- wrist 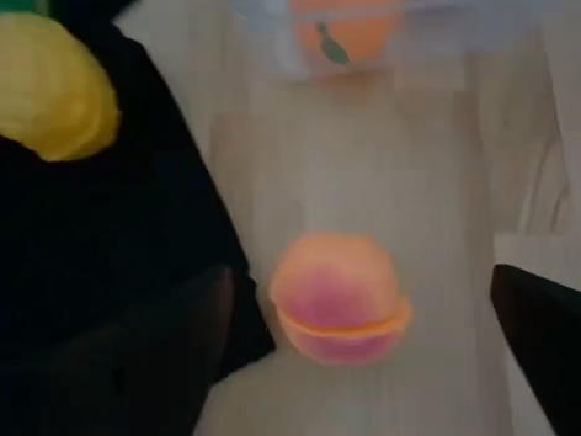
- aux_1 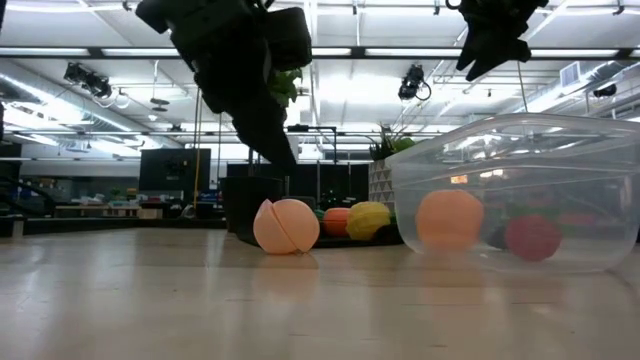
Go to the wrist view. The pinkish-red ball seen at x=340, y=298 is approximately 49 mm in width.
